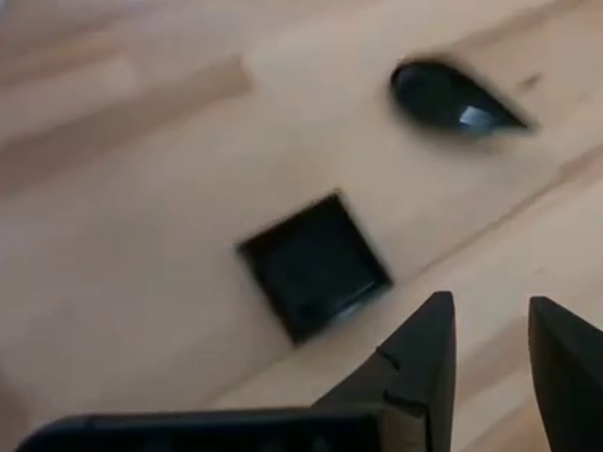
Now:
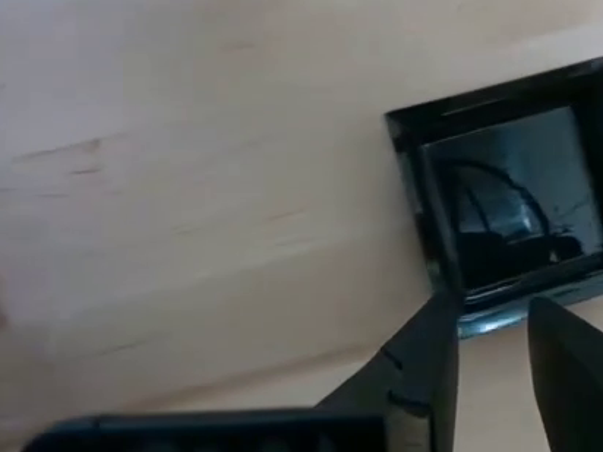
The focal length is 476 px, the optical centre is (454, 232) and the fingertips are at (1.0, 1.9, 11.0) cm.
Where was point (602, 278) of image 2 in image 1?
[368, 295]
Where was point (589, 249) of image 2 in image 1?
[359, 285]
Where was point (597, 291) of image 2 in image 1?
[365, 302]
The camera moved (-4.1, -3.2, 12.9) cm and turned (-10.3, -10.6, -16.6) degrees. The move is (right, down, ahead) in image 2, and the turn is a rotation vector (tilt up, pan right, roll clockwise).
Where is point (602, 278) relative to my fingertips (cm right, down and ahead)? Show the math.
In image 1: (368, 295)
Lens distortion: small
Corrected for the turn = (368, 295) rotated by (10.3, 10.6, 16.6) degrees = (454, 196)
Shift in x = 454 − 602 = -148 px
Pixels from centre = 454 − 454 = 0 px
Depth = (focal length × move right − pixels from centre × move ahead) ÷ shift = (476 × (-4.1) − 0 × 12.9) ÷ (-148) = (-1951.6 − 0) ÷ (-148) = -1951.6 ÷ (-148) = 13.2 cm
Right of the camera = (x − centre x) × depth ÷ focal length = (602 − 454) × 13.2 ÷ 476 = 4.1 cm
Down from the camera = (y − centre y) × depth ÷ focal length = (278 − 232) × 13.2 ÷ 476 = 1.3 cm
Offset = (right, down, depth) − fingertips = (4.1, 1.3, 13.2) − (1.0, 1.9, 11.0) = (3.1, -0.6, 2.2) cm
If I closed now, would that point be between the fingertips? no
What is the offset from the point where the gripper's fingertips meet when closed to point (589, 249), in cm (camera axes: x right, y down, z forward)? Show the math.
In image 1: (359, 285)
Lens distortion: small
Corrected for the turn = (359, 285) rotated by (10.3, 10.6, 16.6) degrees = (449, 184)
Shift in x = 449 − 589 = -140 px
Pixels from centre = 449 − 454 = -5 px
Depth = (focal length × move right − pixels from centre × move ahead) ÷ shift = (476 × (-4.1) − (-5) × 12.9) ÷ (-140) = (-1951.6 − (-64.5)) ÷ (-140) = -1887.1 ÷ (-140) = 13.5 cm
Right of the camera = (x − centre x) × depth ÷ focal length = (589 − 454) × 13.5 ÷ 476 = 3.8 cm
Down from the camera = (y − centre y) × depth ÷ focal length = (249 − 232) × 13.5 ÷ 476 = 0.5 cm
Offset = (right, down, depth) − fingertips = (3.8, 0.5, 13.5) − (1.0, 1.9, 11.0) = (2.8, -1.4, 2.5) cm
If I closed now, would that point be between the fingertips? no
